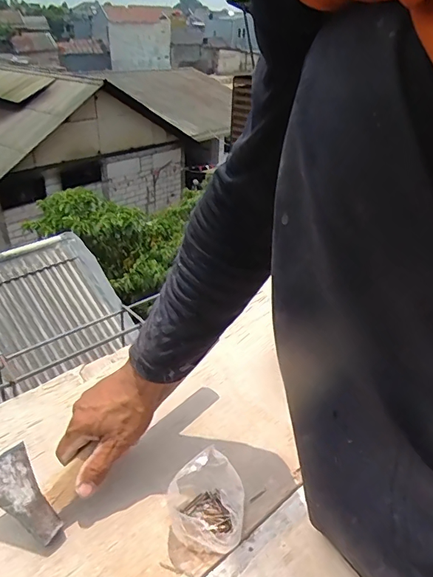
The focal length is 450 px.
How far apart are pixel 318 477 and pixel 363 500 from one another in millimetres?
48

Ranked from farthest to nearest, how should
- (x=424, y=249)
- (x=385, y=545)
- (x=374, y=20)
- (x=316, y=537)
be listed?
1. (x=316, y=537)
2. (x=385, y=545)
3. (x=424, y=249)
4. (x=374, y=20)

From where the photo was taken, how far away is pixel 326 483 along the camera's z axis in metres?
0.332

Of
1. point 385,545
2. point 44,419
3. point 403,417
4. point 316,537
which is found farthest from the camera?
point 44,419

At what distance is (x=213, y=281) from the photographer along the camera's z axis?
44.3cm

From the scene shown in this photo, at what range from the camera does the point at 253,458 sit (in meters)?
0.559

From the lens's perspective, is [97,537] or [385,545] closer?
[385,545]

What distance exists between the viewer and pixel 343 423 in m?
0.321

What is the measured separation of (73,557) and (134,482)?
0.098 metres

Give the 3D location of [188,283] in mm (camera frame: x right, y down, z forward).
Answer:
(-28, -5, 444)

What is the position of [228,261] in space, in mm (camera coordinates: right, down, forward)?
(12, -26, 431)

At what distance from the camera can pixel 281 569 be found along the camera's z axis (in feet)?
1.310

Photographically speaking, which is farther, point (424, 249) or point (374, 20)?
point (424, 249)

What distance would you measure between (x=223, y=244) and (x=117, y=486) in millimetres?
312

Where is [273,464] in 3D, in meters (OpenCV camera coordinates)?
(0.071, 0.218, 0.552)

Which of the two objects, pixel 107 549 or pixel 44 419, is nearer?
pixel 107 549

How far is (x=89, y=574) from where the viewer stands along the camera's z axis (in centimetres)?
43.3

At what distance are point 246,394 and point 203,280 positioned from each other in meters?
0.265

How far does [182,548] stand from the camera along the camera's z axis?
1.492ft

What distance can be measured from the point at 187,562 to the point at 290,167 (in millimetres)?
401

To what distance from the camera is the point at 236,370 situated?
0.684m

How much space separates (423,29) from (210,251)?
26.1cm

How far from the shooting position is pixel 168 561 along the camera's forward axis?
447 millimetres
